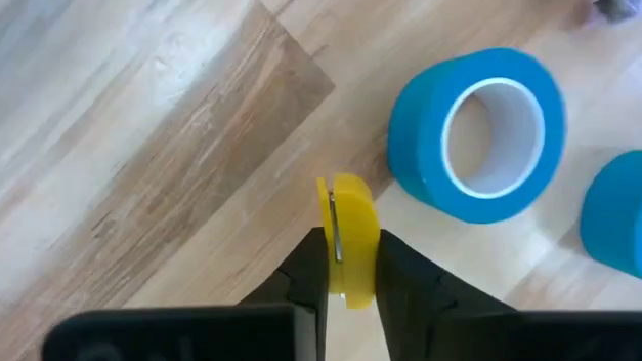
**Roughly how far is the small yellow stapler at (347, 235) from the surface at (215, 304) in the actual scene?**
roughly 2.7 inches

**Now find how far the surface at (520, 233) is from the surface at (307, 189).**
roughly 4.1 inches

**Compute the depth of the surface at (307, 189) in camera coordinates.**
roughly 5.0 inches

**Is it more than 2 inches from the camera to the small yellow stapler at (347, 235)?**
yes

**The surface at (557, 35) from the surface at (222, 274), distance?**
roughly 6.7 inches

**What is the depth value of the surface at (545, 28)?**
roughly 5.4 inches

